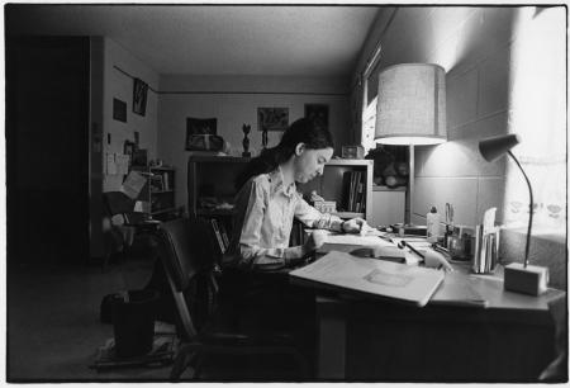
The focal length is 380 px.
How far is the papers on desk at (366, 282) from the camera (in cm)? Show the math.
Endpoints: (299, 267), (436, 292)
Actual span ≈ 31.3 cm
Span in pixels = √((436 - 299)² + (292 - 267)²) = 139 px
Depth = focal length · actual span / span in pixels = 380 · 31.3 / 139 = 85.6 cm
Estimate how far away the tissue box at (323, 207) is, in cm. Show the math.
Endpoints: (313, 205), (336, 207)
Actual span ≈ 15.9 cm
Span in pixels = √((336 - 313)² + (207 - 205)²) = 23 px
Depth = focal length · actual span / span in pixels = 380 · 15.9 / 23 = 262.7 cm
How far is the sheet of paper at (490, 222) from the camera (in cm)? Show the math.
Endpoints: (490, 207), (488, 233)
Actual span ≈ 7.2 cm
Span in pixels = √((490 - 488)² + (233 - 207)²) = 26 px
Depth = focal length · actual span / span in pixels = 380 · 7.2 / 26 = 105.2 cm
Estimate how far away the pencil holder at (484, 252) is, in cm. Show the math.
Endpoints: (481, 226), (477, 273)
Actual span ≈ 13.0 cm
Span in pixels = √((481 - 477)² + (273 - 226)²) = 47 px
Depth = focal length · actual span / span in pixels = 380 · 13.0 / 47 = 105.1 cm
